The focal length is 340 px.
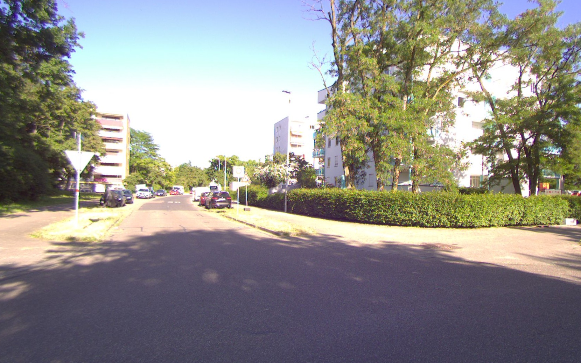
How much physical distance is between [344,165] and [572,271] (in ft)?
53.2

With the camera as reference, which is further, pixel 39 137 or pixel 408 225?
pixel 39 137

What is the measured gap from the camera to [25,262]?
7.47 metres

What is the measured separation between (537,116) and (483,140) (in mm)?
3609

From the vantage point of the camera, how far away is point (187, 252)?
8564 millimetres

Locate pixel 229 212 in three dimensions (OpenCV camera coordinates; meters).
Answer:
(-3.89, 1.89, 22.26)

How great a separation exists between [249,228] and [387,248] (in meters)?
6.71

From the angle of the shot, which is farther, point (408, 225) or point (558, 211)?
point (558, 211)

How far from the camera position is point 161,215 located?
65.5ft

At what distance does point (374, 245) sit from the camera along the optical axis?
10.7m

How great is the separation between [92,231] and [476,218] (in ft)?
50.3

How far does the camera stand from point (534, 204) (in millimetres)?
16870

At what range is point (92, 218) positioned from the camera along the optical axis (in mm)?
15930

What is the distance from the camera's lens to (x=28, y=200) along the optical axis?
25.0 m

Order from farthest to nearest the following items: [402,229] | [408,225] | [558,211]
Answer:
[558,211] > [408,225] > [402,229]

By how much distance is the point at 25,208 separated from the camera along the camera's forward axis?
1935 centimetres

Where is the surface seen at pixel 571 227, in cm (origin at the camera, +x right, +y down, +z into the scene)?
(1314, 208, 1544)

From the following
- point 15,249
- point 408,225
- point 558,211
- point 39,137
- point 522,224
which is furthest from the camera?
point 39,137

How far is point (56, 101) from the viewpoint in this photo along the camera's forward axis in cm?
3686

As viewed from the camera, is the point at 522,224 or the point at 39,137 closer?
the point at 522,224

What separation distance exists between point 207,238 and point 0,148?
21381 mm

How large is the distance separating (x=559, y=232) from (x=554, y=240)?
2.56 metres

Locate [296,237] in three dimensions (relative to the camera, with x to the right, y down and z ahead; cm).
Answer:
(22, 193, 1225)
